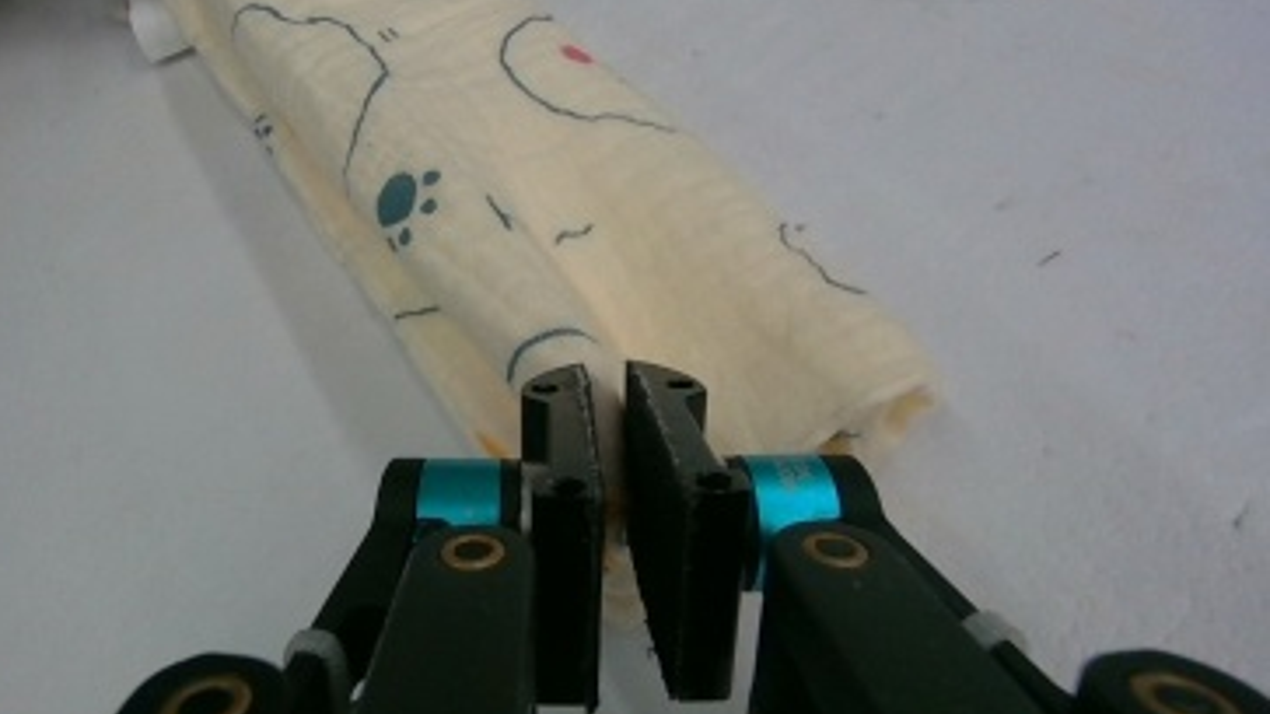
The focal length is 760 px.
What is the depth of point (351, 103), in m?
0.179
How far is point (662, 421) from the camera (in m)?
0.089
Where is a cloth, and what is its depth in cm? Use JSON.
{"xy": [547, 232], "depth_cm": 15.2}
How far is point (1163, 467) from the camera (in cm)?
11.5
